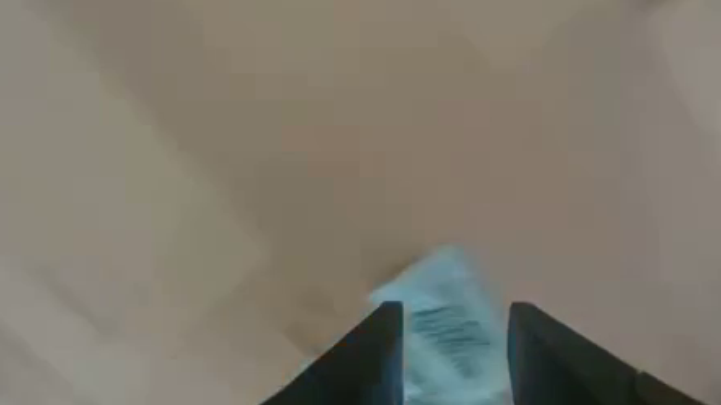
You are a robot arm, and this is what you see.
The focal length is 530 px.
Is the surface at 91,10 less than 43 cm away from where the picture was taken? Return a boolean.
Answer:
True
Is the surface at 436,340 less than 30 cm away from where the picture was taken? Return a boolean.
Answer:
True
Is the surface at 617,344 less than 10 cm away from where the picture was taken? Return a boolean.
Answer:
False
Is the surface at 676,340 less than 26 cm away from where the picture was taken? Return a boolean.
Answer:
True
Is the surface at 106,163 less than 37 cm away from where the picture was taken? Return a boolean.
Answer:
True
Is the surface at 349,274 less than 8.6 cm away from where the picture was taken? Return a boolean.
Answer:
False
